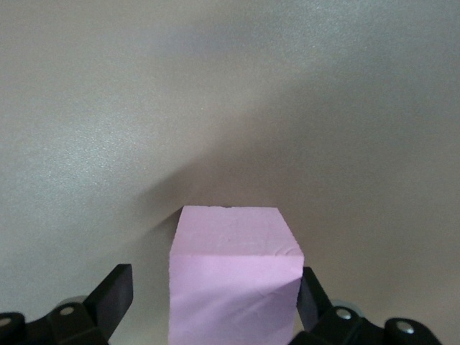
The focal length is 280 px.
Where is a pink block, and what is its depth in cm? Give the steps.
Position in the image: (237, 256)
Opposite edges: (169, 275), (300, 276)
Apparent size = √((300 - 169)² + (276 - 275)²) = 131 px
Actual size ≈ 6.1 cm
Distance from the camera = focal length × actual size / apparent size = 280 × 6.1 / 131 = 13.0 cm
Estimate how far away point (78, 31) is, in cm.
15.1
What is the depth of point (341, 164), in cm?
18.1
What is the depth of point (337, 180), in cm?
18.4
